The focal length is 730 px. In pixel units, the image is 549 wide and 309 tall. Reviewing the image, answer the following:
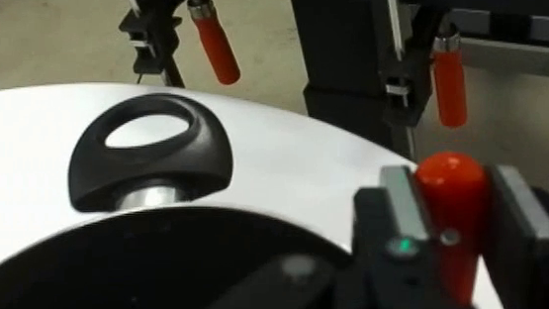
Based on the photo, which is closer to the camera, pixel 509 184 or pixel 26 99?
pixel 509 184

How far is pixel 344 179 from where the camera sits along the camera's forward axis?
0.46 meters

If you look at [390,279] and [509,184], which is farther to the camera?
[509,184]

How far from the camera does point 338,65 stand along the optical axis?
2.025 ft

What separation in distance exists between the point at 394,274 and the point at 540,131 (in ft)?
4.62

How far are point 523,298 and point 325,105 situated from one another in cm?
51.5

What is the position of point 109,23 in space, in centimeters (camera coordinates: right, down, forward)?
(-47.0, -37.6, 209.0)

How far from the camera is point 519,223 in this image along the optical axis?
13.7 cm

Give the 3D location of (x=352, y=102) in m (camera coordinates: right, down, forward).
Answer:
(0.069, -0.046, 0.630)

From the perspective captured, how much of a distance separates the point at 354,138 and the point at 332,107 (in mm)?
163

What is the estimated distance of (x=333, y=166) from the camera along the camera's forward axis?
0.47 meters

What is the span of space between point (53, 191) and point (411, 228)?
1.362 ft

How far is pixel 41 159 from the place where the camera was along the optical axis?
0.54 m

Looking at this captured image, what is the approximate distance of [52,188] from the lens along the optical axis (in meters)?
0.51

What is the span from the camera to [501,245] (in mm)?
146

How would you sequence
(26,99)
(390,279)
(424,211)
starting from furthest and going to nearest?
(26,99)
(424,211)
(390,279)

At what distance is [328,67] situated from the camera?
62.0cm

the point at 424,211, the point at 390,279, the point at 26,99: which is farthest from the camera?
the point at 26,99

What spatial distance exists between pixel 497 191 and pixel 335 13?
436 millimetres

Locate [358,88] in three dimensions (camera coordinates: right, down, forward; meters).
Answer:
(0.074, -0.058, 0.629)

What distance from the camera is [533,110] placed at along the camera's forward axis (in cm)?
146.8

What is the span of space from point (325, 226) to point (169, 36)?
201 millimetres
